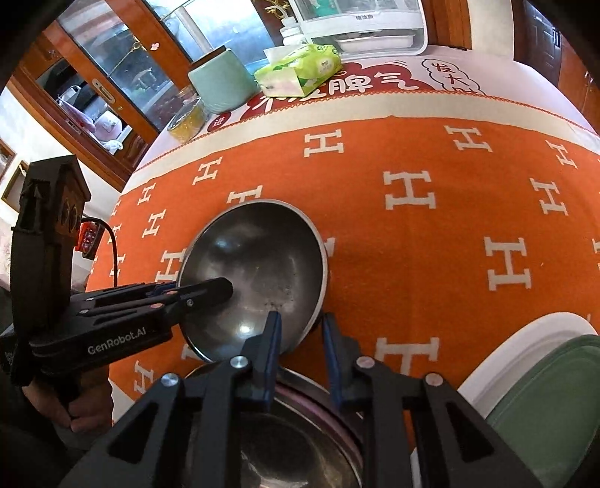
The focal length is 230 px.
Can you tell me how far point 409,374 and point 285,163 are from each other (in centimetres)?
23.7

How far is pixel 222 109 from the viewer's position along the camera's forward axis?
1.213 ft

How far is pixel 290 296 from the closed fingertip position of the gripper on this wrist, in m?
0.02

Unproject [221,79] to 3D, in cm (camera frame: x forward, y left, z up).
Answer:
(31.1, 15.0, 33.5)

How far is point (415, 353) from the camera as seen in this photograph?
0.13 metres

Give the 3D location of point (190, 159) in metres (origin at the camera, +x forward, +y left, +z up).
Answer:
(0.341, 0.193, 0.173)

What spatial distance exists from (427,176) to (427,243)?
7.0 centimetres

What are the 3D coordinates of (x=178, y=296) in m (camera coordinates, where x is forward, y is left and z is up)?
(0.118, 0.071, -0.022)

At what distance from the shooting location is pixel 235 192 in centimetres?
25.5

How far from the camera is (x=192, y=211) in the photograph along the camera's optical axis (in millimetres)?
272

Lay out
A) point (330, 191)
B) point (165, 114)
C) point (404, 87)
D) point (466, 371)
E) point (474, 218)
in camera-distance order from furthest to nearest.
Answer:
point (165, 114) → point (404, 87) → point (330, 191) → point (474, 218) → point (466, 371)

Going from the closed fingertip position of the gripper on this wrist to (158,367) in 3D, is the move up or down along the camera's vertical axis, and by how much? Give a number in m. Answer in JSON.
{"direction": "down", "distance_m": 0.083}

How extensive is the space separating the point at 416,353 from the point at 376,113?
26.8 centimetres

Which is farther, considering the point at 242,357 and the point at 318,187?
the point at 318,187

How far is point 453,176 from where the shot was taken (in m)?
0.17

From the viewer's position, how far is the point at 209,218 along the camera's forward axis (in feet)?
0.83

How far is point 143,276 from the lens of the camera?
0.26 meters

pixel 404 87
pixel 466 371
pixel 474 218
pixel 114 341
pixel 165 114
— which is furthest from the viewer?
pixel 165 114

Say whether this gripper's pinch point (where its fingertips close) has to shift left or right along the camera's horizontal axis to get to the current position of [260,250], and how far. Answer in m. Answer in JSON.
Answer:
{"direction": "left", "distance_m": 0.031}

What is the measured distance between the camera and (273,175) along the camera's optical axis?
24.3cm

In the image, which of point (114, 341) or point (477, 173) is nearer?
point (114, 341)

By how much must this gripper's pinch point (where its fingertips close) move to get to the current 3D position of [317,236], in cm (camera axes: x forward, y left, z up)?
(0.1, -0.8, 4.9)

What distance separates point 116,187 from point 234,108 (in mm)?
1094

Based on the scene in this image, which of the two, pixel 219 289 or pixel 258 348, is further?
pixel 219 289

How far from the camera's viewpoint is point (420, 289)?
14.7 centimetres

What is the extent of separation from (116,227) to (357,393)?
1.724 feet

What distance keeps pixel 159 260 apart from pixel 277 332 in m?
0.24
